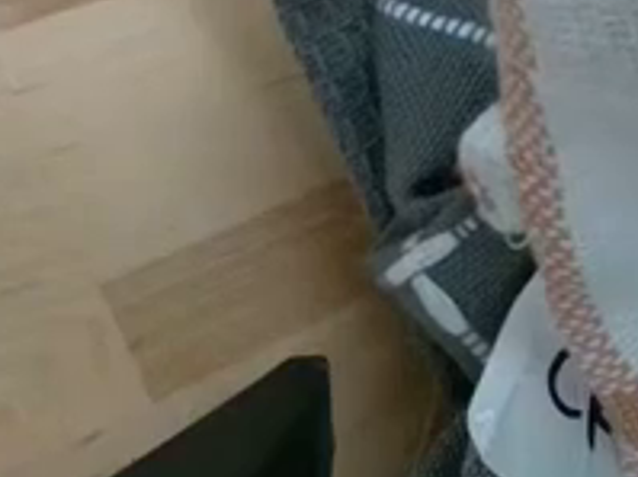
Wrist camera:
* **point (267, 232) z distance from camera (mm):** 124
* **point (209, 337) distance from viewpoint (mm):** 121
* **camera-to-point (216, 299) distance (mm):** 122
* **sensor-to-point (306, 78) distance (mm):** 125
